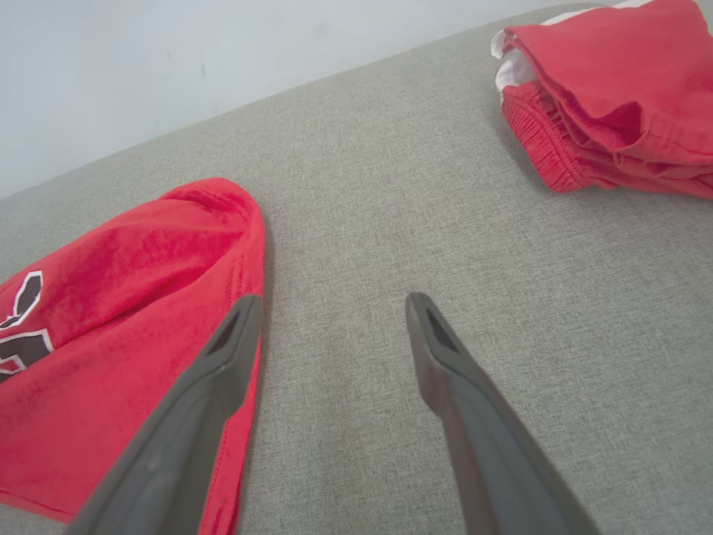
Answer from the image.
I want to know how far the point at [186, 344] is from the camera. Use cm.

approx. 20.3 cm

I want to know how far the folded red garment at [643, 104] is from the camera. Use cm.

approx. 16.0 cm

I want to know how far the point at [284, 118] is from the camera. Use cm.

approx. 35.5 cm

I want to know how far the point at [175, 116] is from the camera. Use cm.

approx. 57.9 cm

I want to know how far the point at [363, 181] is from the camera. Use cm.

approx. 26.3 cm

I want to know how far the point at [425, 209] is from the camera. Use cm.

approx. 23.5 cm

